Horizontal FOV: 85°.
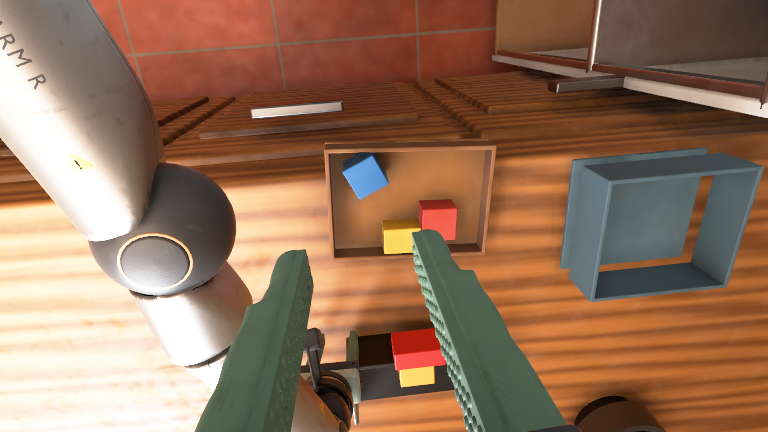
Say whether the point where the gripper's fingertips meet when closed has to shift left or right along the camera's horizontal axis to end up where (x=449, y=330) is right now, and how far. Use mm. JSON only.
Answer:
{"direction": "right", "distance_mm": 25}

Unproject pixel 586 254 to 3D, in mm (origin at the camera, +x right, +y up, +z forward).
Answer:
(281, -53, 586)

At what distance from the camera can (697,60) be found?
864 mm

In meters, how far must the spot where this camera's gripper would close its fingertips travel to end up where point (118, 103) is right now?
0.16

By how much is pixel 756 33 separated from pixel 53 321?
1372mm

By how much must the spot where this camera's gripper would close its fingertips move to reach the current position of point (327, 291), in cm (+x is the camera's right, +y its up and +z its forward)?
(-7.9, -10.0, 48.9)

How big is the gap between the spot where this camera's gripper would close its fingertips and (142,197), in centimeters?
14.7

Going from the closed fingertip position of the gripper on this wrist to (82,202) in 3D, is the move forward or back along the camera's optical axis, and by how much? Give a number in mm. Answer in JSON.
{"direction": "forward", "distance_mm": 60}

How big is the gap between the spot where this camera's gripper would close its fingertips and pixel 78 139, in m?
0.16

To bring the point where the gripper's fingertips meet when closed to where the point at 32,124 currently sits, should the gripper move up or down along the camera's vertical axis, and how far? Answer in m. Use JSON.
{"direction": "up", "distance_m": 0.061}

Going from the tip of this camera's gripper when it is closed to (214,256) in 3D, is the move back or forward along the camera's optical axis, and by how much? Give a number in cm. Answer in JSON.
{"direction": "forward", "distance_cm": 10.2}

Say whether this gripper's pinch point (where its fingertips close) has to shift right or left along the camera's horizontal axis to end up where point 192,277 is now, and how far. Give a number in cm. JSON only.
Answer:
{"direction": "left", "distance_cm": 11.1}

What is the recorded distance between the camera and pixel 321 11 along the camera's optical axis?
132.6 centimetres

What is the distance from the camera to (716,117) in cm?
70.7

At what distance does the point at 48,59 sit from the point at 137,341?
0.59m

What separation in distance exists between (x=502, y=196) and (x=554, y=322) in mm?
262

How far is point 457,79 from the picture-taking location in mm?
1189

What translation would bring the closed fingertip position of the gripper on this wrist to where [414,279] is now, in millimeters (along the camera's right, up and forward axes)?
(56, -82, 494)

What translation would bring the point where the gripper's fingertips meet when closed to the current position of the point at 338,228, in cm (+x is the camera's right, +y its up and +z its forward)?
(-5.6, -0.1, 43.9)

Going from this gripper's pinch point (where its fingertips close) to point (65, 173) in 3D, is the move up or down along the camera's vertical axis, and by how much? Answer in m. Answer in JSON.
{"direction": "up", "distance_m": 0.039}
